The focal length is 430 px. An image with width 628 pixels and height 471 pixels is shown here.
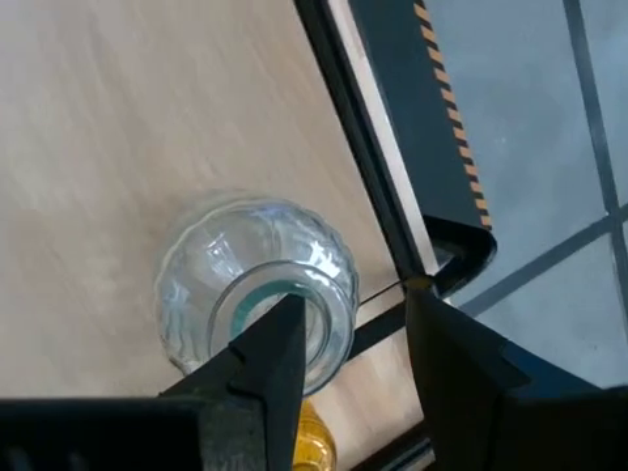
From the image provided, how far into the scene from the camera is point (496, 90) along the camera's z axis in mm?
1370

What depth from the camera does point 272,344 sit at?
0.07m

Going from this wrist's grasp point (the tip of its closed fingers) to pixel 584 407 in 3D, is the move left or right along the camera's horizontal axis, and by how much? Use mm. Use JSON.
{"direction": "right", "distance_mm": 17}

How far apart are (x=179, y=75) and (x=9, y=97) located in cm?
6.1

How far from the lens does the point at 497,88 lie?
137.0 centimetres

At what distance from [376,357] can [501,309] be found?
1.29m

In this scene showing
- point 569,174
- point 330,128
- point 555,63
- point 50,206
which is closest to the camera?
point 50,206

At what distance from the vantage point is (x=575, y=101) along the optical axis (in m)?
1.49

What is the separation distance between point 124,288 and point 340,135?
4.56 inches

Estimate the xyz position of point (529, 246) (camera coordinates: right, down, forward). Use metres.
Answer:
(0.779, 0.040, 1.523)

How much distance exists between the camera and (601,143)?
5.111ft

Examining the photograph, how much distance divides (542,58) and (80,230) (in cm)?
162.3

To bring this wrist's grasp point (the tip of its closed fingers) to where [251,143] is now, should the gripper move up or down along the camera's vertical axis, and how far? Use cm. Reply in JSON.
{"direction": "up", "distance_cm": 5.9}

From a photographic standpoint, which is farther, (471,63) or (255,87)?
(471,63)

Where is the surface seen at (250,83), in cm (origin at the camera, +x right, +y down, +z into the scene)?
(-2.7, -6.5, 18.0)

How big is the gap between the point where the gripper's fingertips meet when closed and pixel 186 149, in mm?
107

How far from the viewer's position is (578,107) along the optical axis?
4.908ft

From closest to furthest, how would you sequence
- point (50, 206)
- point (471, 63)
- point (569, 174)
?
point (50, 206)
point (471, 63)
point (569, 174)

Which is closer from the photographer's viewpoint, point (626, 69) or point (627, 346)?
point (626, 69)

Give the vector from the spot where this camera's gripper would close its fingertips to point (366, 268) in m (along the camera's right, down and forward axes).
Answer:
(0.015, -0.002, 0.102)

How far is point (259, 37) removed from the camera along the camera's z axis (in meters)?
0.18

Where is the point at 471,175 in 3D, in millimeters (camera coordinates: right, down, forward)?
(515, -194, 1380)

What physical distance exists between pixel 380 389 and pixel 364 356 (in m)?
0.04

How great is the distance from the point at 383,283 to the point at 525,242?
1.49 m

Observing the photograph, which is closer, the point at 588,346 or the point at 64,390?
the point at 64,390

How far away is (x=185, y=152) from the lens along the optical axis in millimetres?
176

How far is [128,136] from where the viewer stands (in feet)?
0.55
